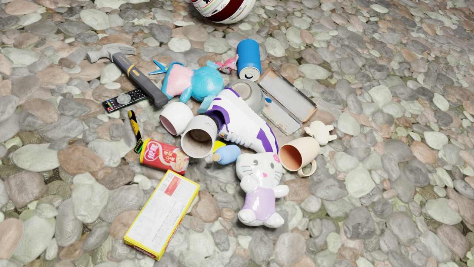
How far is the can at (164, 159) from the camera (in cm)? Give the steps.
Opposite edges: (141, 149), (188, 163)
Real size ≈ 12.7 cm
Size in the image = √((188 - 141)² + (163 - 149)²) = 49 px
Focal length ≈ 340 px
Distance = focal length × real size / size in the image = 340 × 12.7 / 49 = 88.1 cm
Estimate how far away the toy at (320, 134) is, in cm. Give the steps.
Opposite edges: (311, 122), (325, 145)
Real size ≈ 8.4 cm
Size in the image = √((325 - 311)² + (145 - 122)²) = 27 px
Distance = focal length × real size / size in the image = 340 × 8.4 / 27 = 105.8 cm
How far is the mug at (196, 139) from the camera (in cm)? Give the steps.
Opposite edges: (206, 115), (206, 162)
Real size ≈ 12.3 cm
Size in the image = 162 - 115 = 47 px
Distance = focal length × real size / size in the image = 340 × 12.3 / 47 = 89.0 cm
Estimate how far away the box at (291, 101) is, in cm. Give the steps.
Opposite edges: (259, 78), (308, 120)
Real size ≈ 20.9 cm
Size in the image = √((308 - 259)² + (120 - 78)²) = 65 px
Distance = focal length × real size / size in the image = 340 × 20.9 / 65 = 109.3 cm
